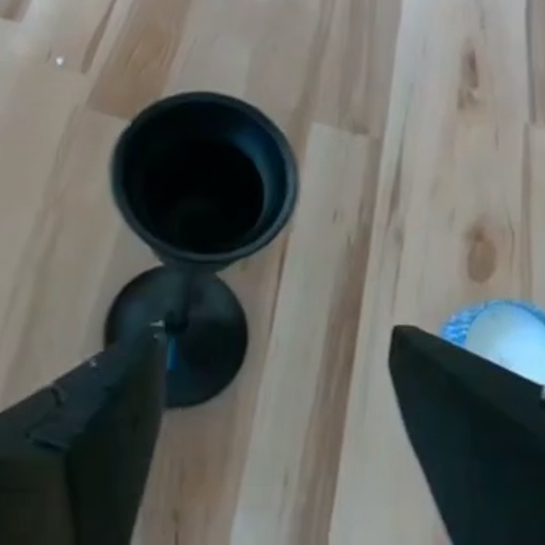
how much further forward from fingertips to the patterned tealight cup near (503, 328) ~11.9 centimeters
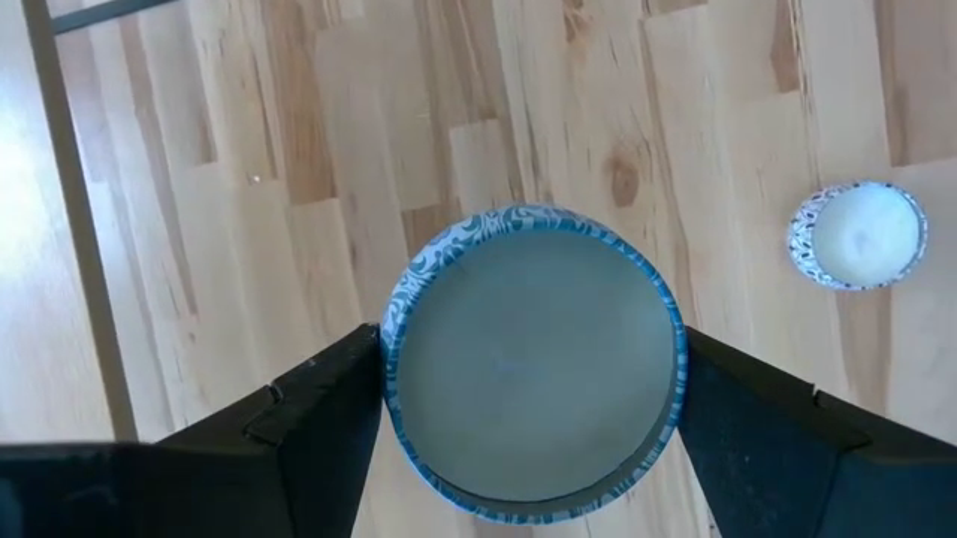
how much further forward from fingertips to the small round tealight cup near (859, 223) ~16.8 centimeters
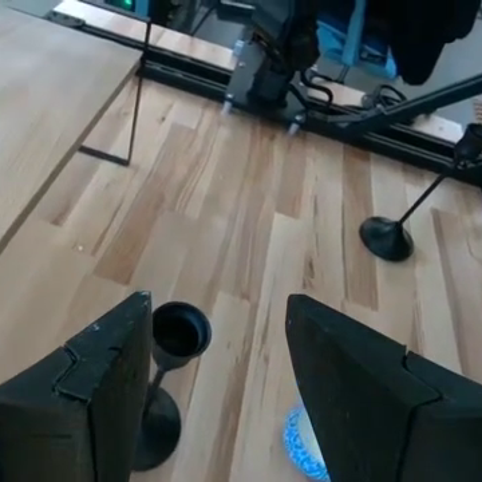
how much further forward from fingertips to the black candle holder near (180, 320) ~10.6 centimeters
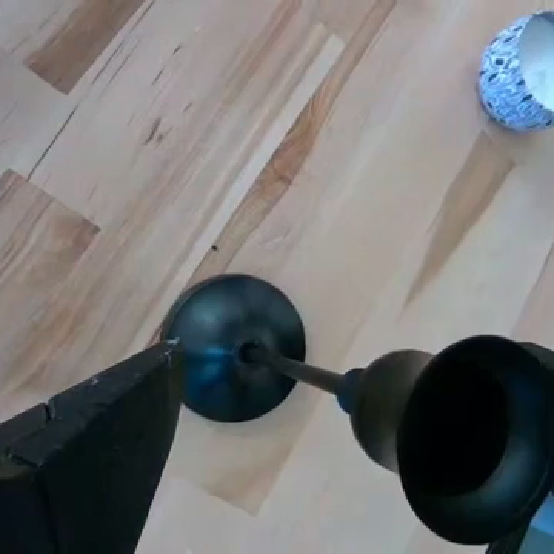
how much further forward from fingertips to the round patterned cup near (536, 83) ~20.7 centimeters
